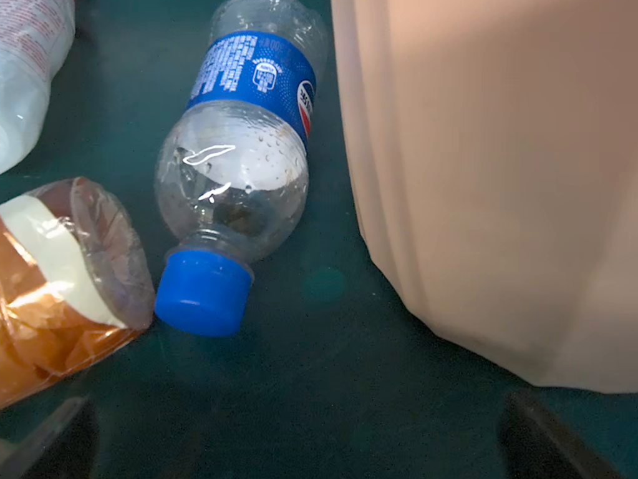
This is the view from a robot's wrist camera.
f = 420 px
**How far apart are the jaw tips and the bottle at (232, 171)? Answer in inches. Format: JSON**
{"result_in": 3}

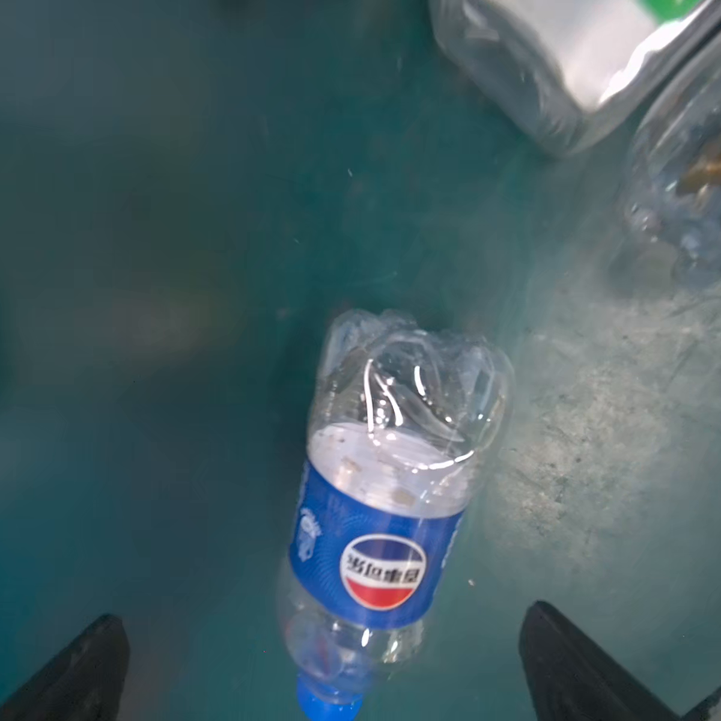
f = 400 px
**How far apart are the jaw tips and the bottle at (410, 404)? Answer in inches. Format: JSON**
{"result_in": 2}

